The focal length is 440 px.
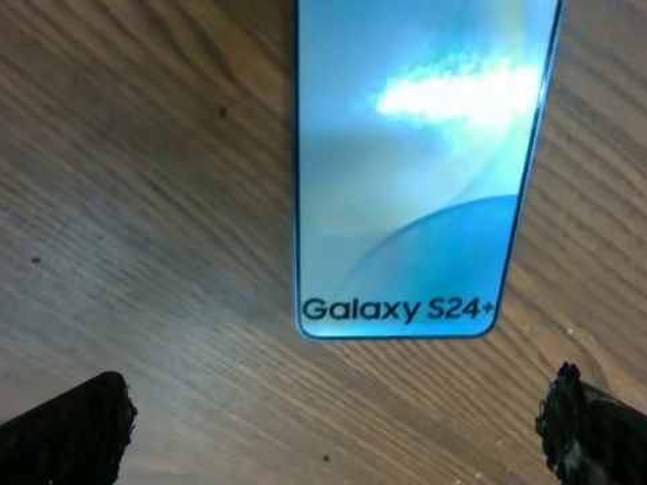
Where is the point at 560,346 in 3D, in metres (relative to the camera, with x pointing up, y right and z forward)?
(-0.043, 0.098, 0.176)

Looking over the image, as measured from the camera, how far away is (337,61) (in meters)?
0.122

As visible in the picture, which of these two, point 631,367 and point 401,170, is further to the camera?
point 631,367

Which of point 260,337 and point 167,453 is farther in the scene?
point 167,453

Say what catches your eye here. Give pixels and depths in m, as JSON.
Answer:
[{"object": "phone", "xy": [419, 162], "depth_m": 0.134}]

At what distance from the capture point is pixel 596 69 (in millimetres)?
132

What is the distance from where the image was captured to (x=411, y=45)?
0.394 feet

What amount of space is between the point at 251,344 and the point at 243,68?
0.328 feet

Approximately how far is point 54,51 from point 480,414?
206mm

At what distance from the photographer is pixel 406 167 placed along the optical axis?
0.135 metres

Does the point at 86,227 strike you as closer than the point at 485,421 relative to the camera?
Yes

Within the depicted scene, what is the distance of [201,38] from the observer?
0.418 ft

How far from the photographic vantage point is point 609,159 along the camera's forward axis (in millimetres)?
144

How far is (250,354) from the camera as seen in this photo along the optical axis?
17.4cm

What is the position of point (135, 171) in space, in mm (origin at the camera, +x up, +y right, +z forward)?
(23, -60, 143)

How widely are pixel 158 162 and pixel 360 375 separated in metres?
0.111

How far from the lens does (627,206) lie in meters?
0.151

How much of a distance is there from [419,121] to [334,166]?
1.13 inches
